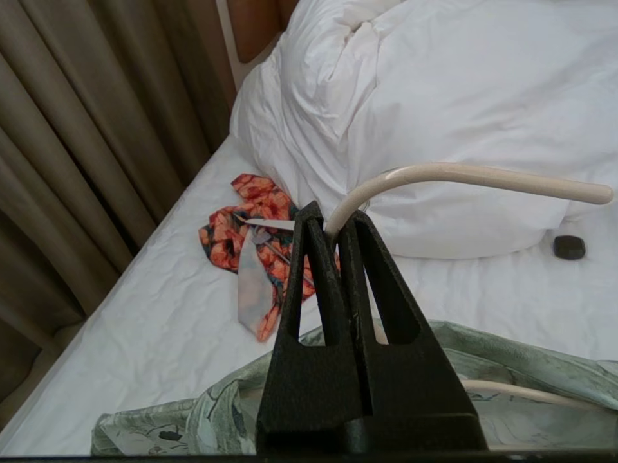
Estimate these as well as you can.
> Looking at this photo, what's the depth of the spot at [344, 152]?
Close to 3.0 ft.
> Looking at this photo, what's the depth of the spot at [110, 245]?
Close to 5.5 ft.
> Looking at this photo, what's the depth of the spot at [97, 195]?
Close to 5.4 ft.
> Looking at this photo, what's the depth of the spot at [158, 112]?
Close to 6.1 ft.
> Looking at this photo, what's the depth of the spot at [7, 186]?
Close to 4.3 ft.
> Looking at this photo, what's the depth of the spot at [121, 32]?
Close to 5.4 ft.
